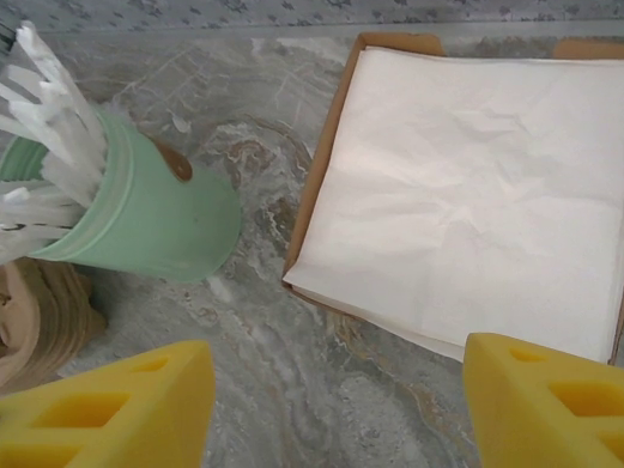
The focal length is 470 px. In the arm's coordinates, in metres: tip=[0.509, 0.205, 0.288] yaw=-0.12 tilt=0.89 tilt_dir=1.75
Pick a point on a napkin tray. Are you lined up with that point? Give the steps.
Napkin tray: pixel (486, 194)
Going straight down, the gripper lands at: (468, 368)
Offset right in the image ≈ 0.029 m
Offset up in the image ≈ 0.108 m
Image right, in the arm's axes = (cos(yaw), sin(yaw)) = (cos(-0.12), sin(-0.12)) = (0.993, -0.120)
Image up, in the arm's axes = (-sin(yaw), cos(yaw)) = (0.120, 0.993)
Move = offset right × image right + offset up × image up = 0.029 × (0.993, -0.120) + 0.108 × (0.120, 0.993) = (0.042, 0.104) m
New position = tip + move = (0.509, 0.205) + (0.042, 0.104) = (0.551, 0.309) m
Distance to move = √(0.042² + 0.104²) = 0.112 m
Lined up (within 0.02 m)? 0.112 ≥ 0.02, so no
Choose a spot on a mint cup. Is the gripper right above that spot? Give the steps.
Mint cup: pixel (128, 210)
Going straight down, the gripper lands at: (468, 368)
Offset right in the image ≈ -0.190 m
Offset up in the image ≈ 0.098 m
Image right, in the arm's axes = (cos(yaw), sin(yaw)) = (cos(-0.12), sin(-0.12)) = (0.993, -0.120)
Image up, in the arm's axes = (-sin(yaw), cos(yaw)) = (0.120, 0.993)
Move = offset right × image right + offset up × image up = -0.190 × (0.993, -0.120) + 0.098 × (0.120, 0.993) = (-0.177, 0.120) m
New position = tip + move = (0.509, 0.205) + (-0.177, 0.120) = (0.332, 0.325) m
Distance to move = √((-0.177)² + 0.120²) = 0.214 m
Lined up (within 0.02 m)? 0.214 ≥ 0.02, so no
